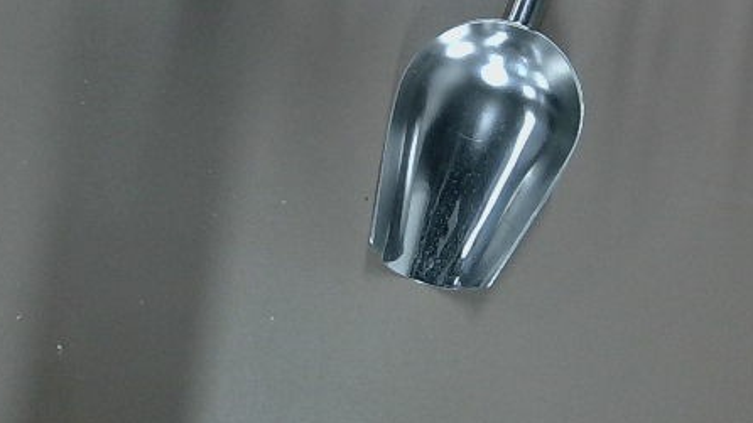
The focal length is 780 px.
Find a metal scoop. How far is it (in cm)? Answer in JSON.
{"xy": [488, 108], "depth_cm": 41.1}
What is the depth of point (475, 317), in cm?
43.5
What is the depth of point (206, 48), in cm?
42.9
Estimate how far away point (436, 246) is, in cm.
42.1
